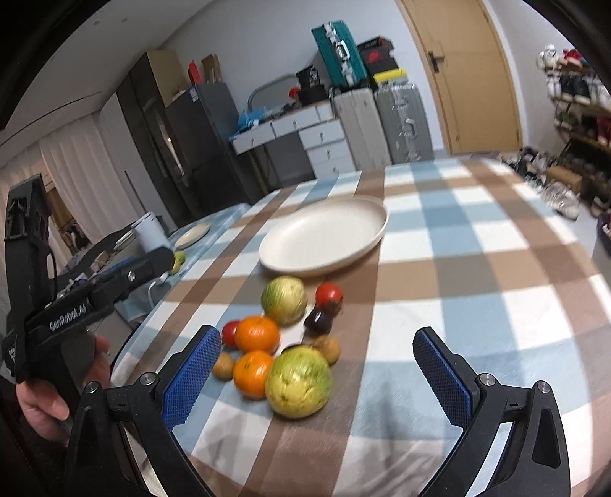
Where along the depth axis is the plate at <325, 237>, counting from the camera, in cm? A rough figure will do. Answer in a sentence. Seen from the camera, the plate at <325, 237> lies at a depth of 36 cm.
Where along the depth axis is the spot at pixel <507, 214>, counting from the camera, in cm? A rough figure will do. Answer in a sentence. Seen from the camera, the spot at pixel <507, 214> lies at a depth of 25 cm.
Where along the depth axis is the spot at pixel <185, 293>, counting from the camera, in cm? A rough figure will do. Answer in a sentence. Seen from the camera, the spot at pixel <185, 293> lies at a depth of 38 cm.
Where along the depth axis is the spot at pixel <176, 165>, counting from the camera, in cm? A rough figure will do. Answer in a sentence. Seen from the camera, the spot at pixel <176, 165> lies at a depth of 213 cm.
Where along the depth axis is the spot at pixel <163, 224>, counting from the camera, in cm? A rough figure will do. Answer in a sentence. Seen from the camera, the spot at pixel <163, 224> lies at a depth of 157 cm.
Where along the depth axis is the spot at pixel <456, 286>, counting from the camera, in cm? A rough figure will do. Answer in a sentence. Seen from the camera, the spot at pixel <456, 286> lies at a depth of 20 cm.
